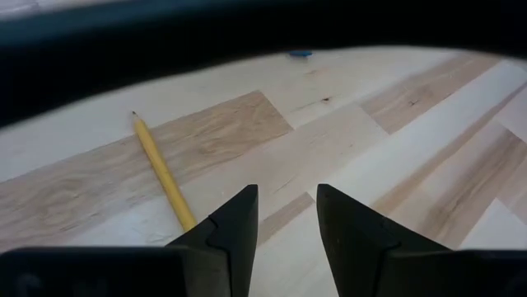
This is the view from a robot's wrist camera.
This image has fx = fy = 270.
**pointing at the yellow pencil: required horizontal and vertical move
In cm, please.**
6 to the left, then 2 down

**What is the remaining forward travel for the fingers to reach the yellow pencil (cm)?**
3

